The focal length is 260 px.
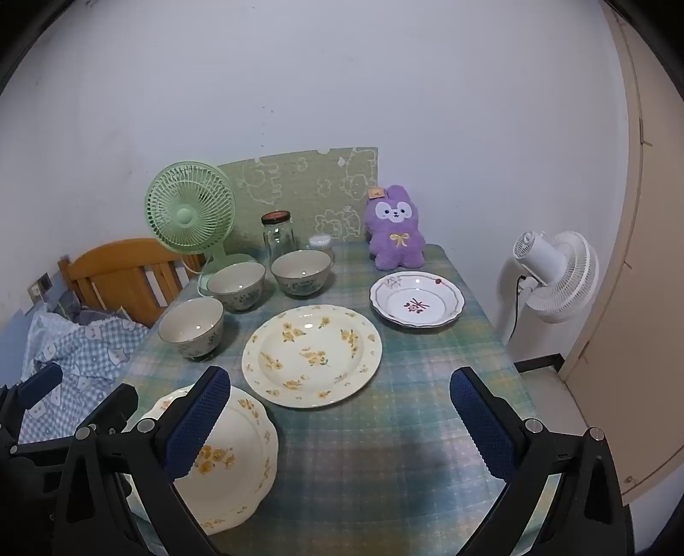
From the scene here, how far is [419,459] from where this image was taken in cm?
24.8

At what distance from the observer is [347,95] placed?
0.527 metres

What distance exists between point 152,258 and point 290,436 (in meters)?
0.806

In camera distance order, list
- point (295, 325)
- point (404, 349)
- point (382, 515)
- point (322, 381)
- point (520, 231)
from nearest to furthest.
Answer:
point (382, 515) → point (322, 381) → point (404, 349) → point (295, 325) → point (520, 231)

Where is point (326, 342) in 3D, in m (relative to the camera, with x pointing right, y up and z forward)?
(-0.022, -0.080, 0.417)

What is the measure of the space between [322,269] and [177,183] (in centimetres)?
35.9

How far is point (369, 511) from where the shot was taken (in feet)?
0.664

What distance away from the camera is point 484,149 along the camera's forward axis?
57.8cm

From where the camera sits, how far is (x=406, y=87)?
0.507 metres

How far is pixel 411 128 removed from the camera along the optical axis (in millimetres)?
569

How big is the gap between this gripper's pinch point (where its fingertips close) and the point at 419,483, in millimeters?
214

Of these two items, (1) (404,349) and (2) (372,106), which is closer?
(1) (404,349)

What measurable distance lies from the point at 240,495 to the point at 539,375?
57.30 inches

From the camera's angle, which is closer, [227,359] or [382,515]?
[382,515]

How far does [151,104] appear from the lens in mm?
489

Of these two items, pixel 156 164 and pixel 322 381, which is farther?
pixel 156 164

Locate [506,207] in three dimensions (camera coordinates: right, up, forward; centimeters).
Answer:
(51.2, 26.1, 66.4)

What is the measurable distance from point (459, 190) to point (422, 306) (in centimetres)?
40.0

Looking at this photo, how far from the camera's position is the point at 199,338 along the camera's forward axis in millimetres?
352

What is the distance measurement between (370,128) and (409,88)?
160 millimetres

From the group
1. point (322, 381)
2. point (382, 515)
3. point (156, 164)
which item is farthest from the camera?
point (156, 164)

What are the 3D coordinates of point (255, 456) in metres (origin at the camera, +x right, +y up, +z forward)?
(-0.098, -0.191, 0.252)

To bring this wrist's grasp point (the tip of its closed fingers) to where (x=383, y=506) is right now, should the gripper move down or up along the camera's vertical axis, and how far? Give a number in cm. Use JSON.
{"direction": "down", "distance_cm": 18.7}

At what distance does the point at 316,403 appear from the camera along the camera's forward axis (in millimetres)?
294

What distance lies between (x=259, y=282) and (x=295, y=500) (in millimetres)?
379

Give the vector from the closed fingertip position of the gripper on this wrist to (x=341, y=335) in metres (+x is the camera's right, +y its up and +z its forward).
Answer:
(0.001, -0.032, 0.291)

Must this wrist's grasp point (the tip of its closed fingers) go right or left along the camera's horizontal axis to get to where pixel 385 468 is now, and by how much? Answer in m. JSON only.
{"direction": "right", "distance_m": 0.050}
